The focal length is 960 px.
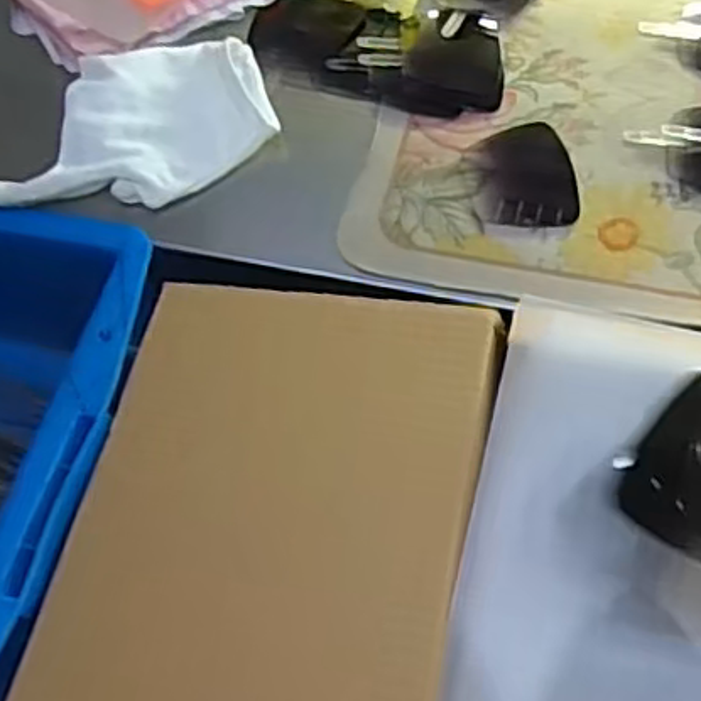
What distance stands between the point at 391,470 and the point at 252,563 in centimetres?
7.7

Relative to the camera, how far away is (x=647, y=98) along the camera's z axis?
21.97 inches

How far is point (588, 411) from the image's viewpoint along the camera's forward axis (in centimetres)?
43.9

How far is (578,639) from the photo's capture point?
16.62 inches

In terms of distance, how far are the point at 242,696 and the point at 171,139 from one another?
30.4 centimetres

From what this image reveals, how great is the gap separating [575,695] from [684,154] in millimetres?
301

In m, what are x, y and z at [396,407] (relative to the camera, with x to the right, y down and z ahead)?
(0.024, 0.028, 0.477)

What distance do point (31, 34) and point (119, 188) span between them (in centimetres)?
14.6

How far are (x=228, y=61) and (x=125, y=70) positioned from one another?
0.198 ft

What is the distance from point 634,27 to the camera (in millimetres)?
583

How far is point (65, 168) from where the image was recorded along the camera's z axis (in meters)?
0.562

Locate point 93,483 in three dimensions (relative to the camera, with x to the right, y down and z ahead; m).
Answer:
(-0.120, 0.063, 0.489)

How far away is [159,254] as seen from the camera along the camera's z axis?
21.52 inches

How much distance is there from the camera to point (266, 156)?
1.895ft

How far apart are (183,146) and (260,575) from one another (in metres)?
0.249

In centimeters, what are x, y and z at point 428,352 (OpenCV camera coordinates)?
(4.0, 0.1, 48.0)

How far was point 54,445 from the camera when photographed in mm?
492

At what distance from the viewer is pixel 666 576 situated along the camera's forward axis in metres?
0.423
